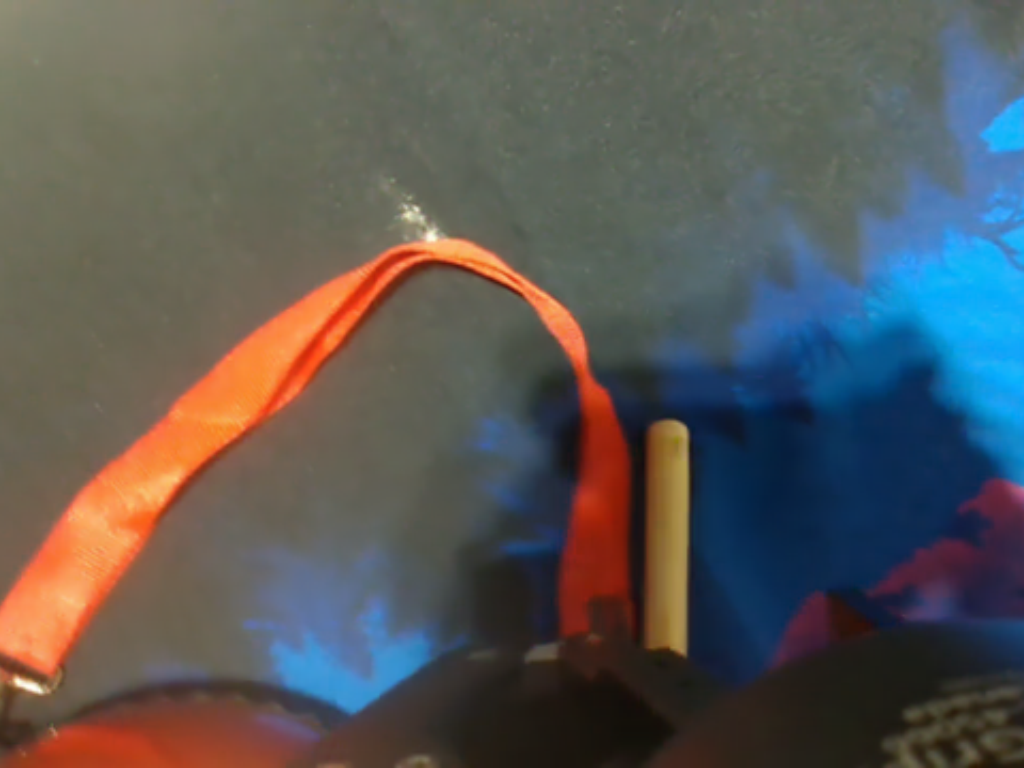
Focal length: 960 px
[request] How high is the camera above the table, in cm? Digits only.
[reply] 33.2
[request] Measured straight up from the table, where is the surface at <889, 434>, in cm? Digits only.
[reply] 0.0
